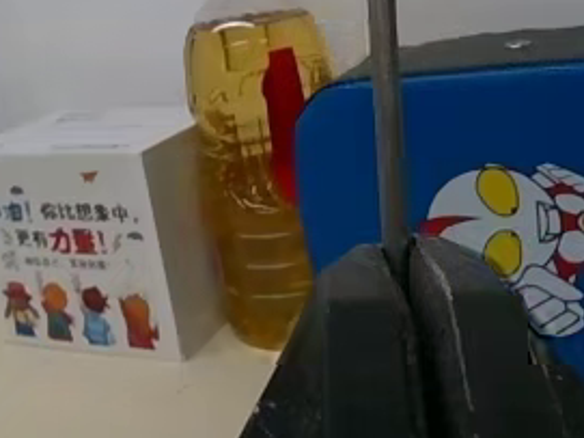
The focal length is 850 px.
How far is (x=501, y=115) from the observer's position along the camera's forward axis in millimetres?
411

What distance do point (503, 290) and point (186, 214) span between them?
496 mm

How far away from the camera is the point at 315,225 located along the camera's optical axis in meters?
0.48

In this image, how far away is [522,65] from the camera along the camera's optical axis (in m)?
0.40

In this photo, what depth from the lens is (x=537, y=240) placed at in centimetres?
42.6

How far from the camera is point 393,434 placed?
0.211 ft

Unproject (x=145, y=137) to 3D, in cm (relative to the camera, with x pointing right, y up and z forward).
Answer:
(-9.6, 5.4, 56.0)

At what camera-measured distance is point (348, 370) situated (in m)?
0.07

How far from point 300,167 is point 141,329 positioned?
0.18 metres

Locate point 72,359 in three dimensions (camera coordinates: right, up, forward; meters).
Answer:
(-0.153, -0.098, 0.603)

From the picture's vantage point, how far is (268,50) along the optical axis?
515mm

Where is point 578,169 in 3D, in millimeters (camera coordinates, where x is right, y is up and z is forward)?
(138, 24, 405)

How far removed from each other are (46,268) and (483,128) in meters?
0.33

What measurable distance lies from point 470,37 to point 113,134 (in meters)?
0.25

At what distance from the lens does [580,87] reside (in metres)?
0.39

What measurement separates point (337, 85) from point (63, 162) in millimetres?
205

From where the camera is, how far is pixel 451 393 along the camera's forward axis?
69 mm

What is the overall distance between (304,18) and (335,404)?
48.8 centimetres
